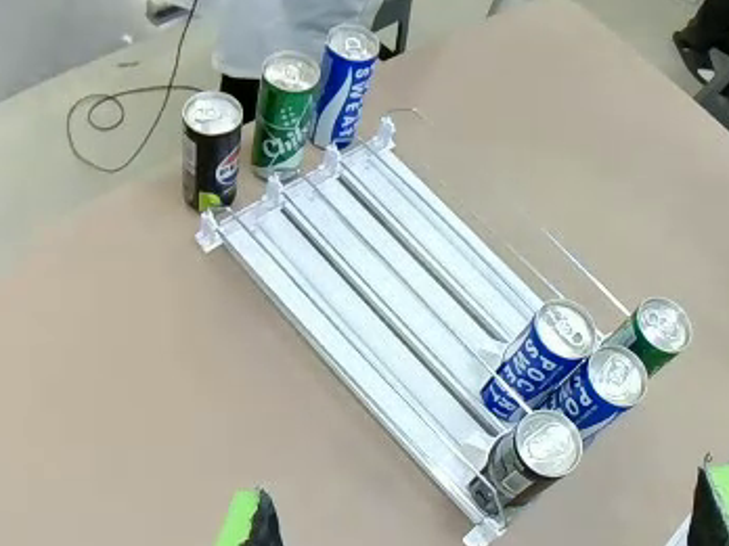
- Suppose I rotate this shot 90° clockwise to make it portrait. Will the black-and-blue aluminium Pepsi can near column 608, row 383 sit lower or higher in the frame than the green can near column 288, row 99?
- lower
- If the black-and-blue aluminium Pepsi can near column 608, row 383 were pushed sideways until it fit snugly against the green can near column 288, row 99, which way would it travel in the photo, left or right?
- left
